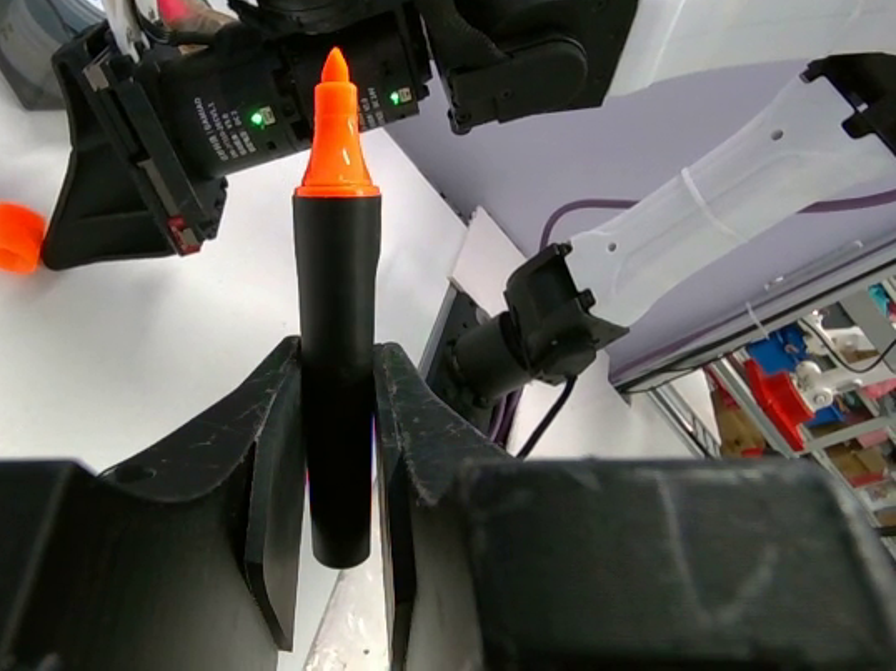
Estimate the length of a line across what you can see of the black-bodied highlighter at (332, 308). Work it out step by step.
Physical size ≈ 1.4 cm
Edge pixels: (300, 308), (373, 308)
Size in the image = 373 - 300 = 73 px
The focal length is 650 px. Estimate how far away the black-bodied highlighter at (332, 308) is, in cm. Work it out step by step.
Distance = focal length × physical size / size in the image = 650 × 1.4 / 73 = 12.5 cm
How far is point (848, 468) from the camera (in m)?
3.679
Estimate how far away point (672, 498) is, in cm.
3.3
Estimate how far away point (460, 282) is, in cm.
66.6
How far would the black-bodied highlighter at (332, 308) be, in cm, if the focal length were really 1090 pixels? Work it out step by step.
Distance = focal length × physical size / size in the image = 1090 × 1.4 / 73 = 20.9 cm
